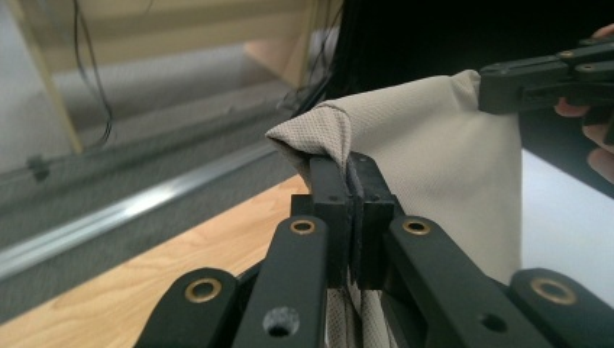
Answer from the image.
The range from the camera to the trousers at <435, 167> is 0.161m.
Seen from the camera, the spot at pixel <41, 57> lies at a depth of 1.001m.
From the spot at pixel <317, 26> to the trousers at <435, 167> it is 1.696m.
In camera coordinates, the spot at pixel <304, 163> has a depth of 0.119m.
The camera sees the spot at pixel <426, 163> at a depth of 0.159m.
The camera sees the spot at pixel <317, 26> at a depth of 1.667m.
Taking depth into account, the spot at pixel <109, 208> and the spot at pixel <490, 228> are 1.221m apart.
